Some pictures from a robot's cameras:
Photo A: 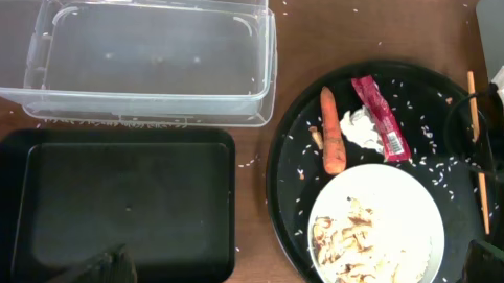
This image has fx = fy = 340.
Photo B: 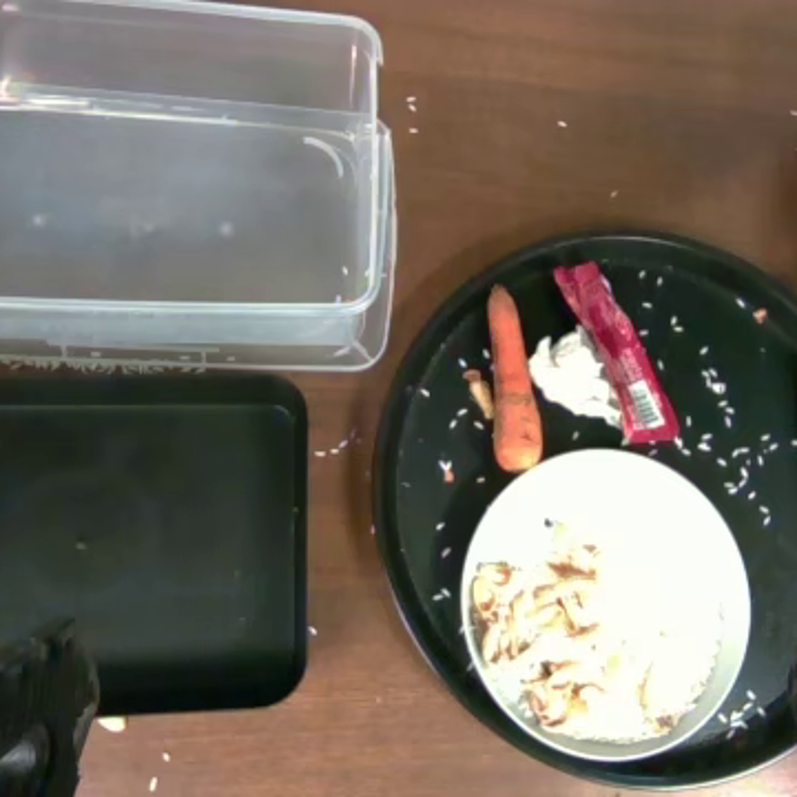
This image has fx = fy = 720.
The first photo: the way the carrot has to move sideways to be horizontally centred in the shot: left.
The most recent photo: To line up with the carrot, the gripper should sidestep right.
